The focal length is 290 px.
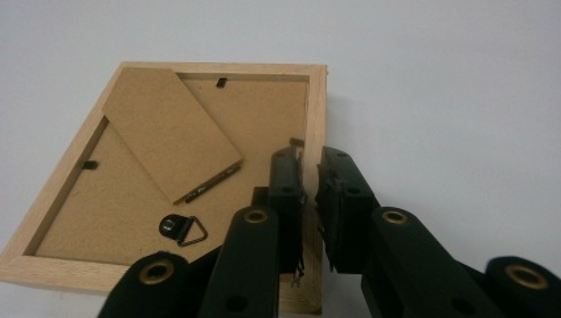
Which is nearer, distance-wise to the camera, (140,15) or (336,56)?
(336,56)

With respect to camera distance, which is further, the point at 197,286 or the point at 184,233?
the point at 184,233

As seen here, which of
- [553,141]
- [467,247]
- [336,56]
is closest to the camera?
[467,247]

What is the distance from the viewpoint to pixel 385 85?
0.19 m

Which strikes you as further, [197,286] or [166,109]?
[166,109]

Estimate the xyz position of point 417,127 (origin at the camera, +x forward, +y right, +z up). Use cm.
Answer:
(17.0, 8.1, 1.8)

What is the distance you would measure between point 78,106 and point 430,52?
0.25m

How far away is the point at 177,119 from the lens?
0.446ft

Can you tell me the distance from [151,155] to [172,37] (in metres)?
0.15

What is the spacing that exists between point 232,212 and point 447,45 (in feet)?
0.66

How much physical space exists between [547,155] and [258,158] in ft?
0.52

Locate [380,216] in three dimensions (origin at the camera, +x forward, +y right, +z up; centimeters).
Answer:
(7.0, 2.4, -1.4)

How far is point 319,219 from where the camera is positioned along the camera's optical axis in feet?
0.30

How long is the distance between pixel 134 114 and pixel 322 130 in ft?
0.30

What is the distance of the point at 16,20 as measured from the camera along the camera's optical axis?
260 mm

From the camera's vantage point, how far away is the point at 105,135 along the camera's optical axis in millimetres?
142

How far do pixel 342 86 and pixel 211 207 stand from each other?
12.6cm

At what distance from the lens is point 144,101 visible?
146mm

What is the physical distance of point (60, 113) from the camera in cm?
19.3

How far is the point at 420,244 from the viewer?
60 millimetres

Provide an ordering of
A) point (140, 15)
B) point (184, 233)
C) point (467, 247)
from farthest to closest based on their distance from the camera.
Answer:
point (140, 15)
point (467, 247)
point (184, 233)

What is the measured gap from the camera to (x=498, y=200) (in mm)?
143

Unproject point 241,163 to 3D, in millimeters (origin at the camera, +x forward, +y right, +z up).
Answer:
(122, -16, -2)
